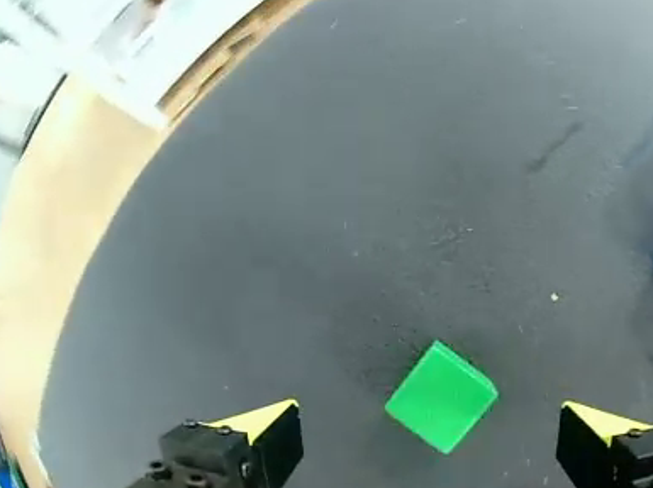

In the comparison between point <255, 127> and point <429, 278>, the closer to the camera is point <429, 278>.
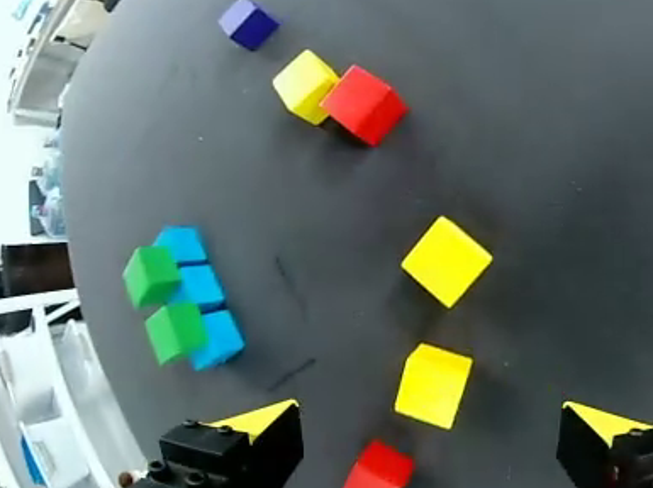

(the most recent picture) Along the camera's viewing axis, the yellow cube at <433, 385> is 15 centimeters out.
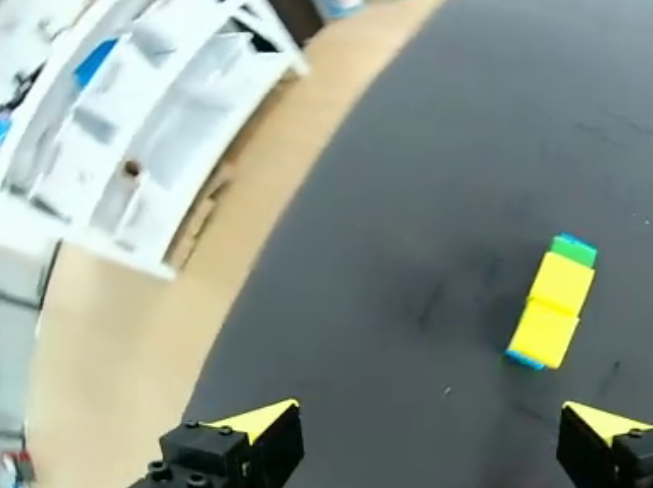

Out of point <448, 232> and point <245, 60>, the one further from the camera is point <245, 60>.
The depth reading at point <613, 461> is 5 centimeters.
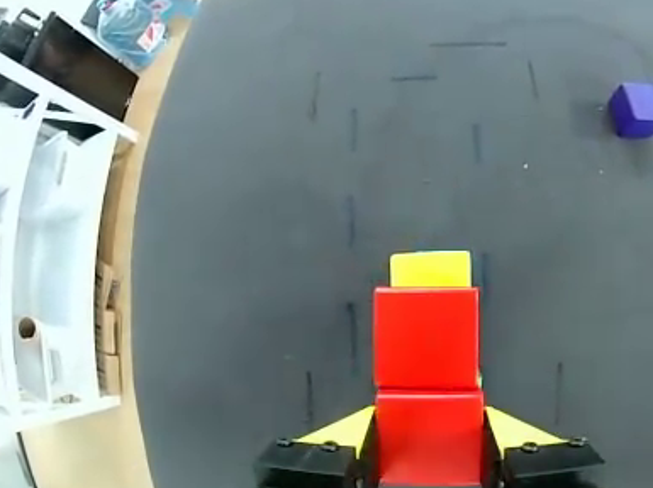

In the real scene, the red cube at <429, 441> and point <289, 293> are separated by 16 centimeters, point to point.
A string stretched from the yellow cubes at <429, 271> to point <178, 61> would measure 37 centimeters.
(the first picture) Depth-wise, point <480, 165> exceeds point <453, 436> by 4 centimeters.
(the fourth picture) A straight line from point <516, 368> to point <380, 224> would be 13 centimeters long.
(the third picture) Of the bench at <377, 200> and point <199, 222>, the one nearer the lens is the bench at <377, 200>.
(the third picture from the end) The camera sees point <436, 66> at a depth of 18 centimeters.
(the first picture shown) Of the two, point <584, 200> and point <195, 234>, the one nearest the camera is point <584, 200>.
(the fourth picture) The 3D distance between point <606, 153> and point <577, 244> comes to 7 centimeters.
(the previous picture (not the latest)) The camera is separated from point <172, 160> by 154 centimeters.
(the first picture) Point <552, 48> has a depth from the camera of 15 centimeters.
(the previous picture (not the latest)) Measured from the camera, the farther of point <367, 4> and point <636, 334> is point <367, 4>.
